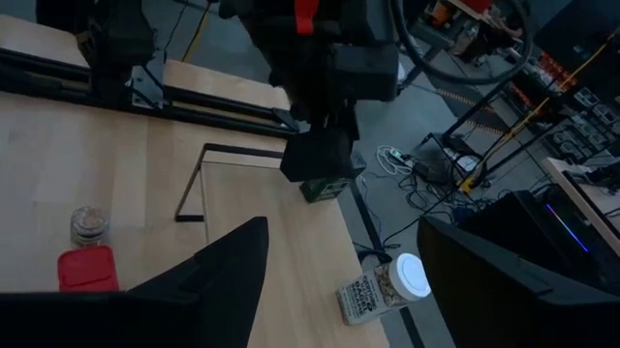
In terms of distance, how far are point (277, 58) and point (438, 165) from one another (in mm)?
2646

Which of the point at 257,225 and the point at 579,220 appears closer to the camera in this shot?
the point at 257,225

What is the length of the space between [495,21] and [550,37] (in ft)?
10.317

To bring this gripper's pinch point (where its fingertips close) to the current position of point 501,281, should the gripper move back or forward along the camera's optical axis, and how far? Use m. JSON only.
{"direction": "back", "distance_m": 0.044}

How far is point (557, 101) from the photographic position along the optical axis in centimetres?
198.6

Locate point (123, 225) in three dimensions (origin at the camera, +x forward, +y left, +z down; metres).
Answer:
(0.445, 0.268, 0.071)

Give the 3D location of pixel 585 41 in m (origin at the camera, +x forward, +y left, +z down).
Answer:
(1.887, -1.647, -0.816)

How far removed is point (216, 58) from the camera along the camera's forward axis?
214.8 centimetres

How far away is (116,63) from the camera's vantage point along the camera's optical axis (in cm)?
47.7

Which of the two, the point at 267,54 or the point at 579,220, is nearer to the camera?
the point at 267,54

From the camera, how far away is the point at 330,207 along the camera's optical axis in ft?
1.520

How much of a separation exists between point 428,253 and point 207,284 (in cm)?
6.6

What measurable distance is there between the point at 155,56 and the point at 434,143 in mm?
2681

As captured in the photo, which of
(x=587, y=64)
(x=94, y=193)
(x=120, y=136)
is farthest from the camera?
(x=587, y=64)

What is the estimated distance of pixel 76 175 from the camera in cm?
45.4

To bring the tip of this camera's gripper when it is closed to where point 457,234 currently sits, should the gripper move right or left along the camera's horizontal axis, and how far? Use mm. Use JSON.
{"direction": "right", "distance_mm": 30}

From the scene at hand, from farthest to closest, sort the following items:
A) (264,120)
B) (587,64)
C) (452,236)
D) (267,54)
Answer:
(587,64) > (264,120) > (267,54) > (452,236)

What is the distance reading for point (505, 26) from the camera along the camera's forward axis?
4.629 m

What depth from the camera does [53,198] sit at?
0.421 meters

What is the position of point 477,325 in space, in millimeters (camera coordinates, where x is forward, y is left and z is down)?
(74, -39, 35)

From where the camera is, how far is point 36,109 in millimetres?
482

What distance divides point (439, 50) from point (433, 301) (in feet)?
7.072

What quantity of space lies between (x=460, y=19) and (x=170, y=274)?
127.59 inches

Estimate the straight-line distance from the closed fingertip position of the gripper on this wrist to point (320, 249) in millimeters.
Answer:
308

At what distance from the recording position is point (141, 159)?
20.58 inches

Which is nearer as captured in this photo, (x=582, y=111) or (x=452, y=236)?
(x=452, y=236)

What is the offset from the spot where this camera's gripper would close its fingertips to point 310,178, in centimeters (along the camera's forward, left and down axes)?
(18.7, 1.2, -1.6)
